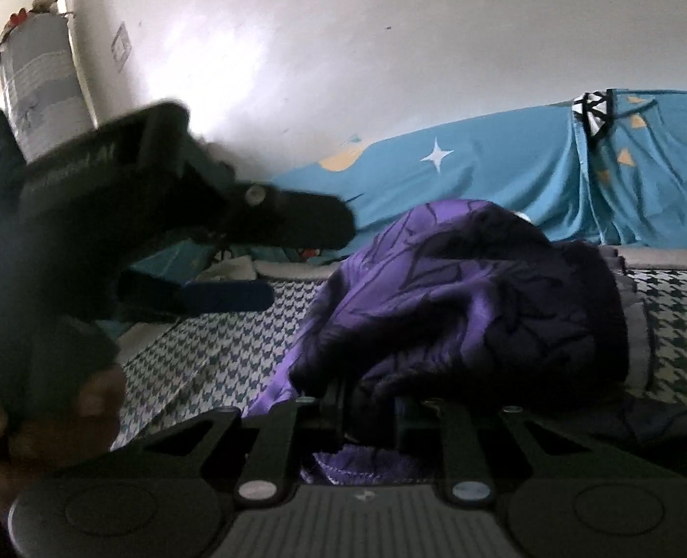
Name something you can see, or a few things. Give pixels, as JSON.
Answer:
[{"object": "purple cloth", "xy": [458, 311]}]

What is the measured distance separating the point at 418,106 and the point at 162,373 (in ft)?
1.78

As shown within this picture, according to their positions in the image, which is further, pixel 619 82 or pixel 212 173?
pixel 619 82

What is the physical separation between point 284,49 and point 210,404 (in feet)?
2.02

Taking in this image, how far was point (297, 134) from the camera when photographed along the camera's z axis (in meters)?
0.68

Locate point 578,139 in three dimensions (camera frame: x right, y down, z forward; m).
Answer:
(0.243, -0.151, 0.305)

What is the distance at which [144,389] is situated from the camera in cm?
44.2

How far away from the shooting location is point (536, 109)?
35.5 centimetres

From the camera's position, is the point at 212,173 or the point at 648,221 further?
the point at 648,221

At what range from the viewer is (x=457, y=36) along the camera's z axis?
411 millimetres

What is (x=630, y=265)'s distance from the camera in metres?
0.28

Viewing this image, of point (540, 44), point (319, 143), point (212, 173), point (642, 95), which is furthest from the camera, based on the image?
point (319, 143)

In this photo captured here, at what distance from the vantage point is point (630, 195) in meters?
0.28

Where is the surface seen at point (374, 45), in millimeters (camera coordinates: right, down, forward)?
(44, -370, 491)

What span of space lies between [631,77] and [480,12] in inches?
8.47

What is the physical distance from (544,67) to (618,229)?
9.19 inches

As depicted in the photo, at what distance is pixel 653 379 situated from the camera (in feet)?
0.57

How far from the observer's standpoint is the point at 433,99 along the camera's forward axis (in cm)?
48.4
